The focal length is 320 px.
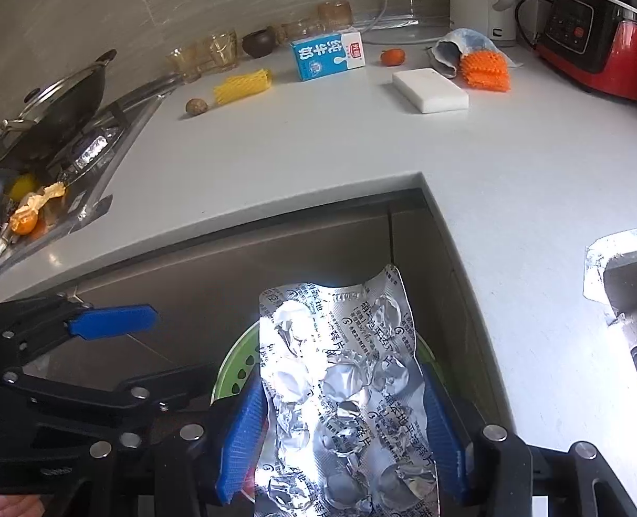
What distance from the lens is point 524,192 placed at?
0.235 m

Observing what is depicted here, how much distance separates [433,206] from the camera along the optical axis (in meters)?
0.249

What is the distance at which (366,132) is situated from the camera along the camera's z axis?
0.328 meters

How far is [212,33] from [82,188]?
46.7cm

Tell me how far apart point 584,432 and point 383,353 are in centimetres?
14.5

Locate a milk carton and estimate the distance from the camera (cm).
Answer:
[327,56], 43.5 cm

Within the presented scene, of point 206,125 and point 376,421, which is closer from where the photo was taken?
point 376,421

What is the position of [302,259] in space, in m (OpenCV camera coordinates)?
(-0.018, 0.000, 0.369)

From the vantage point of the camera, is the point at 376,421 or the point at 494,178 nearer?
the point at 376,421

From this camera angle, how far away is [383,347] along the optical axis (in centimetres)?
11.7

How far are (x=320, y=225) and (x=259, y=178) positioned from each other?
0.260 ft

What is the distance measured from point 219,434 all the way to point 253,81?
496 mm

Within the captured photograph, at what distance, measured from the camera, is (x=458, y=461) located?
0.061m

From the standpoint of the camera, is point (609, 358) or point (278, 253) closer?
point (609, 358)

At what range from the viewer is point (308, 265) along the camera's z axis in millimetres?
380

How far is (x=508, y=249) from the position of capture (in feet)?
0.677

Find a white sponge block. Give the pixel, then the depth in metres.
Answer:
(429,91), 0.330 metres

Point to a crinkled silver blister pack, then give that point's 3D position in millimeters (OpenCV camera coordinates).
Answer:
[343, 422], at (8, 59, 106)

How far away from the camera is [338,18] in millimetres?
560

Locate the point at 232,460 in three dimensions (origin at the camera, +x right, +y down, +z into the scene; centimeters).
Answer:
(-2.2, 4.9, 6.7)
